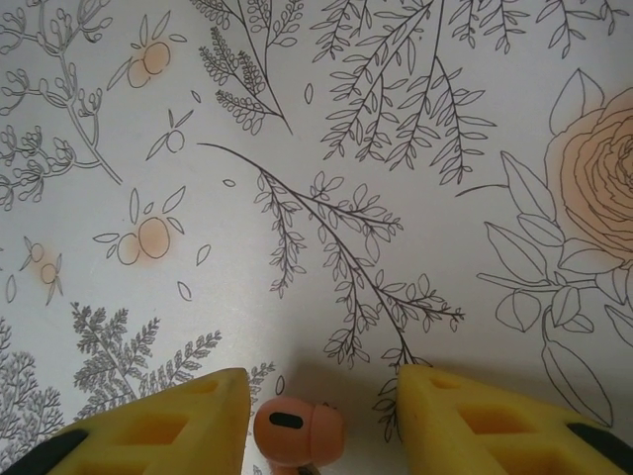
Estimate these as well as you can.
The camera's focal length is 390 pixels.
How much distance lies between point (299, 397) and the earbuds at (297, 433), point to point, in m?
0.013 meters

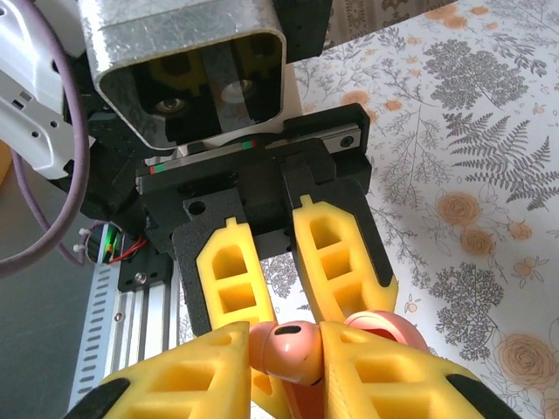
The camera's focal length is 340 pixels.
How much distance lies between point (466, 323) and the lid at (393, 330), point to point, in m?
0.258 meters

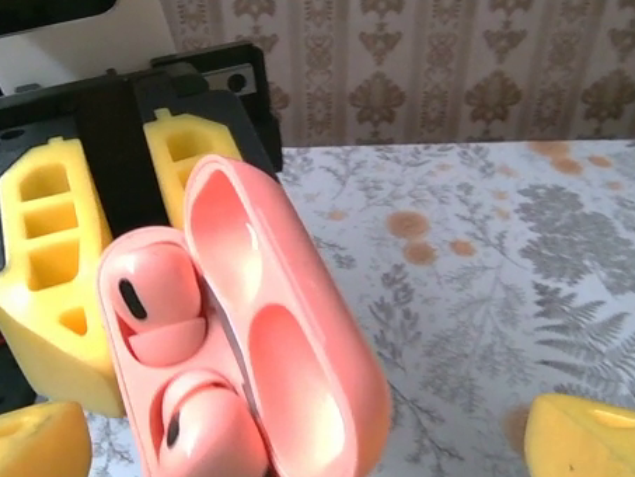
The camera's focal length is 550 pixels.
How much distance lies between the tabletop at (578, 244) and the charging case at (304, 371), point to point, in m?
0.465 meters

